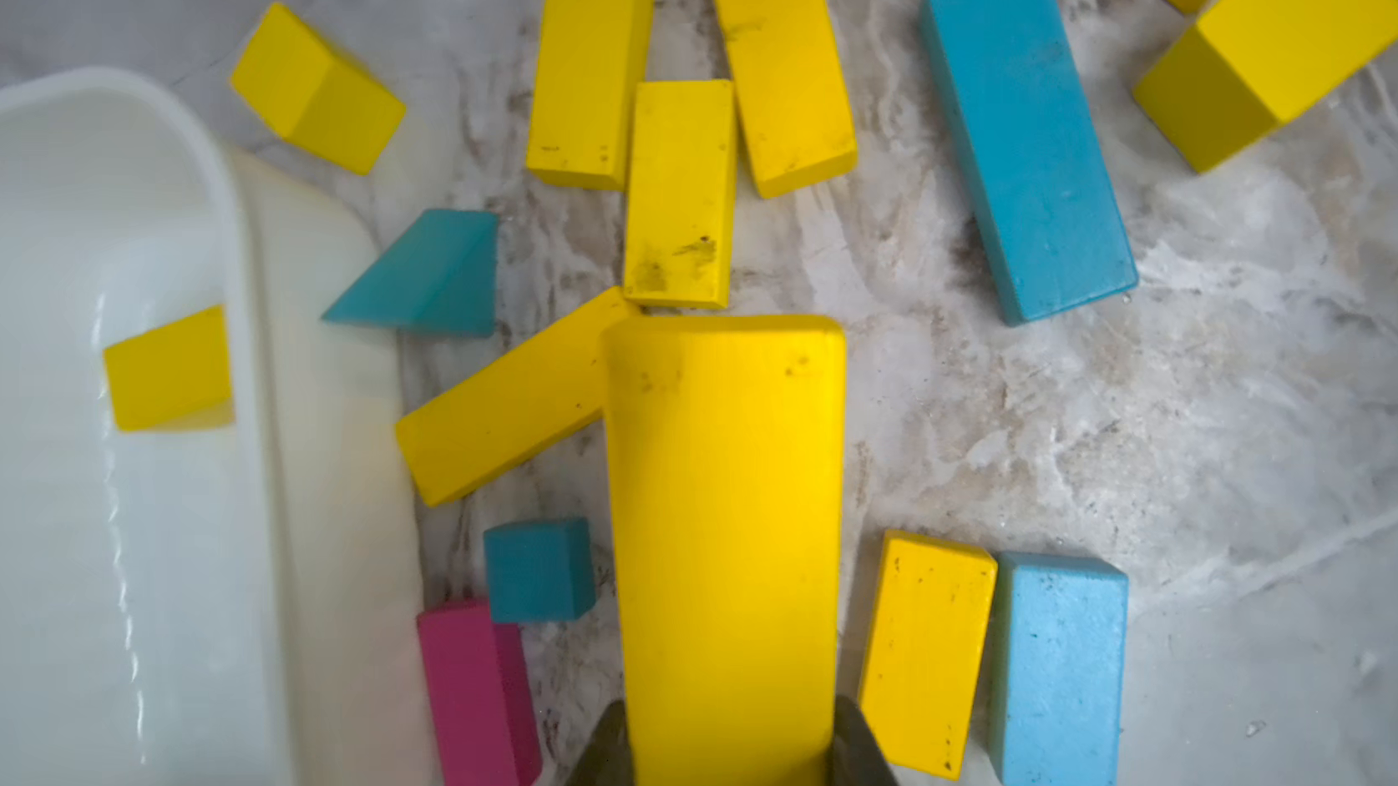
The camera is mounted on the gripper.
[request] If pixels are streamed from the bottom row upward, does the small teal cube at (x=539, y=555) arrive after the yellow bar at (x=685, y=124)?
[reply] No.
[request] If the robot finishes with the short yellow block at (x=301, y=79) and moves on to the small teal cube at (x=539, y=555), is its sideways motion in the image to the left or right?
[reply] Right.
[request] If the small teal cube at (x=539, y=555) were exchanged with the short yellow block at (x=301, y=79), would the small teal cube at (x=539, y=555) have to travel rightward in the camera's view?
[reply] No.
